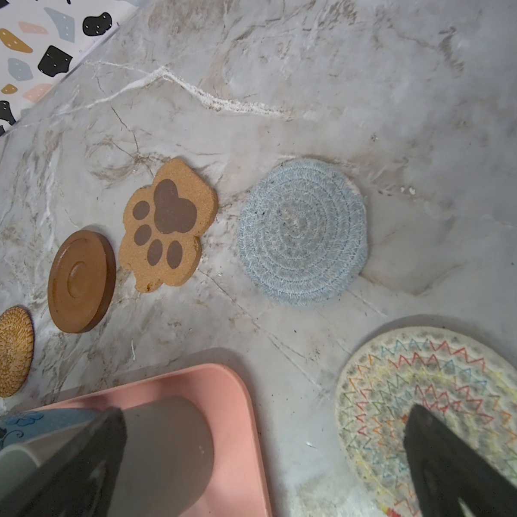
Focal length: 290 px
What vertical direction in the picture is the patterned coaster seen at column 301, row 232 from the pink tray seen at column 235, row 494, up or down?
up
With fingers that open to 2 inches, is the patterned coaster seen at column 301, row 232 narrow enough for the gripper to close around it? True or false?
false
